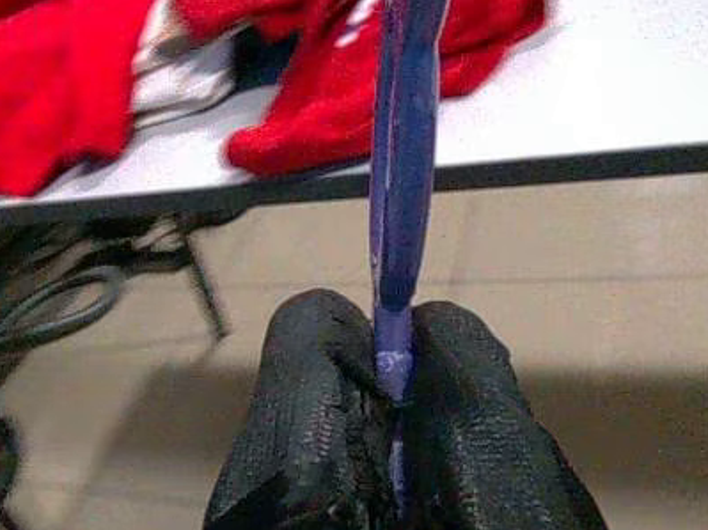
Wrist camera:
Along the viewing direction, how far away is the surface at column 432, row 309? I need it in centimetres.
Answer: 9 cm
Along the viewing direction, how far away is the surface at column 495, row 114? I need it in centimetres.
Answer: 39 cm
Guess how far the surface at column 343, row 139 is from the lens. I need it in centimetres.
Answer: 37 cm
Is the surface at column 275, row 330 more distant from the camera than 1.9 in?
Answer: Yes
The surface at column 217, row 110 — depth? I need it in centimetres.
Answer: 49 cm
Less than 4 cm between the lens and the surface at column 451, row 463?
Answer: No
